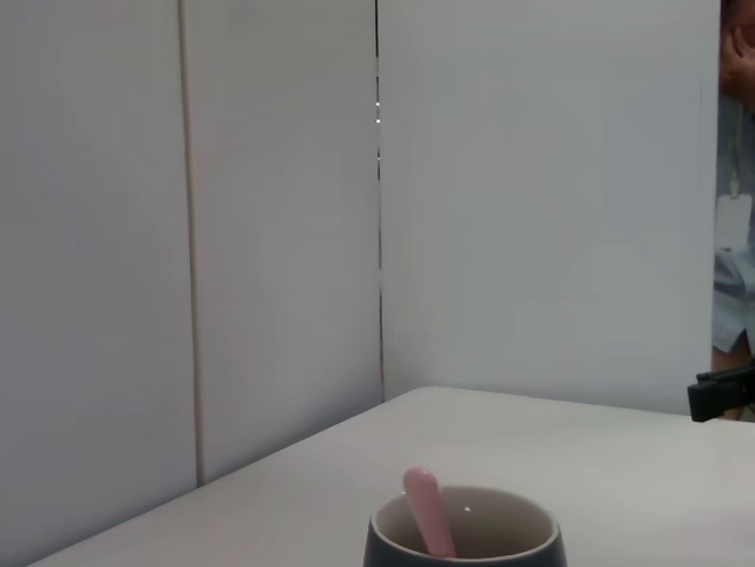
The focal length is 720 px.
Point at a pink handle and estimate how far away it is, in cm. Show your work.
Pixel: (420, 483)
Edge pixels: (415, 518), (445, 509)
Apparent span = sqrt((445 - 415)^2 + (518 - 509)^2) = 31 px
True span: about 1.4 cm
Depth = focal length * true span / apparent span = 720 * 1.4 / 31 = 32.5 cm
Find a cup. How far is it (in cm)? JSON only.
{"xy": [499, 528], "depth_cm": 33.2}
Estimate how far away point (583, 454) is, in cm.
67.0
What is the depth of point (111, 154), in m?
0.541
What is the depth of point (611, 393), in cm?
86.1
